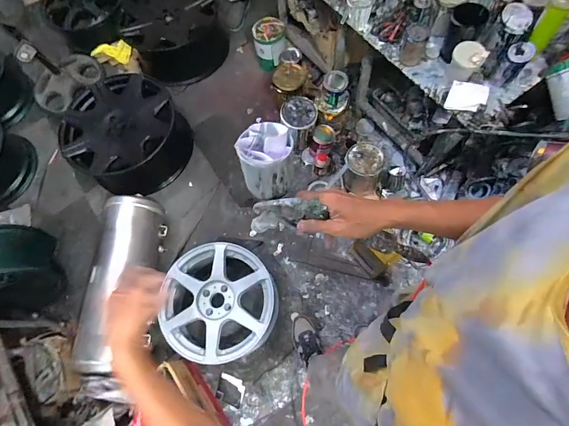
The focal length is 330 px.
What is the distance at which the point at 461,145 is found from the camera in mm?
1409

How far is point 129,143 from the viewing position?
1644 mm

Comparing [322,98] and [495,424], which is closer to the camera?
[495,424]

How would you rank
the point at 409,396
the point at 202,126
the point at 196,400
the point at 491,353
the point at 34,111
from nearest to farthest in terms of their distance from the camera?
the point at 491,353 → the point at 409,396 → the point at 196,400 → the point at 202,126 → the point at 34,111

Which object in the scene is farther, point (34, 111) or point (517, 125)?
point (34, 111)

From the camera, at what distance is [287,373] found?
53.91 inches

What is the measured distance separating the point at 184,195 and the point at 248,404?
998 millimetres

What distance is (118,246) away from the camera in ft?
4.664

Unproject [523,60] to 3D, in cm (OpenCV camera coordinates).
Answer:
(71.1, -45.5, 99.3)

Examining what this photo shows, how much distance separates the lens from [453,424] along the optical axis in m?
0.233

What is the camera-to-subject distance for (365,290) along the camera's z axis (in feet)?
4.849

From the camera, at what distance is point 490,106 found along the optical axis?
1.063 metres

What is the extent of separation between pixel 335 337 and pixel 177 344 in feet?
2.106

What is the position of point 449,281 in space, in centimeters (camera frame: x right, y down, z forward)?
(17.8, 7.4, 36.0)

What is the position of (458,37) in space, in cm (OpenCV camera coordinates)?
(54.9, -55.4, 105.1)

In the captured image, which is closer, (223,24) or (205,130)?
(205,130)

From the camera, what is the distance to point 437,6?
1.115 metres

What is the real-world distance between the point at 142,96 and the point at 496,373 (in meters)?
1.822

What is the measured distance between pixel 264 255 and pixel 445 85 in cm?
99.3

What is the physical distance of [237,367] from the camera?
1.397m

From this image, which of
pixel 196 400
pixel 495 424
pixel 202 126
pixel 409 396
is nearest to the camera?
pixel 495 424

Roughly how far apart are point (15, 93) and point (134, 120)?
0.949 m

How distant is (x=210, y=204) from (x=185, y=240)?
0.230 metres
